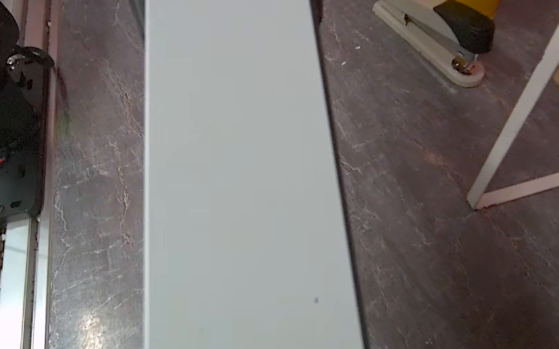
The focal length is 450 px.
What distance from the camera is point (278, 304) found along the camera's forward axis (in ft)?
0.281

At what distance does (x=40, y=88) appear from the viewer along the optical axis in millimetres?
487

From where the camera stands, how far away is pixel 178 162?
93 mm

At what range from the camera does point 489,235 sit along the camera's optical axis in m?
0.392

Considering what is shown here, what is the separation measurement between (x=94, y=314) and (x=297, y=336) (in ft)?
1.079

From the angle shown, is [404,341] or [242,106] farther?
[404,341]

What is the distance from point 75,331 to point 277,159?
330 millimetres

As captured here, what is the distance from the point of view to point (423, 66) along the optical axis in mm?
500

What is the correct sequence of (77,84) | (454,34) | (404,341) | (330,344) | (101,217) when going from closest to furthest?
(330,344) < (404,341) < (101,217) < (454,34) < (77,84)

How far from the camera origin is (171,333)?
8.2cm

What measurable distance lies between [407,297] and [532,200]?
5.80 inches

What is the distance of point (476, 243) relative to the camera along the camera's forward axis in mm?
388

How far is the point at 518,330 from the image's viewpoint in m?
0.350

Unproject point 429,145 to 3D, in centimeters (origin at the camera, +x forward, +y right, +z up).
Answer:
(44.4, 14.4, 2.6)

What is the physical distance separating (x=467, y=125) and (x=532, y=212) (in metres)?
0.099

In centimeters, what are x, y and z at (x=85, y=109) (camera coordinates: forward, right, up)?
(48.2, -20.9, 6.5)

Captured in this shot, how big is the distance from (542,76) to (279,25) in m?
0.242

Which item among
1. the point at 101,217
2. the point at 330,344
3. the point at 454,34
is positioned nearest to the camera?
the point at 330,344

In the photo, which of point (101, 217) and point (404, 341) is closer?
point (404, 341)

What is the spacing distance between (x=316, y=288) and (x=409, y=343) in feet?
0.958

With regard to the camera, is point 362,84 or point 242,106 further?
point 362,84

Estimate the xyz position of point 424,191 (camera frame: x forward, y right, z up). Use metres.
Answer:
(0.417, 0.131, -0.014)

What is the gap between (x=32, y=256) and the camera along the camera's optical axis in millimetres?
395
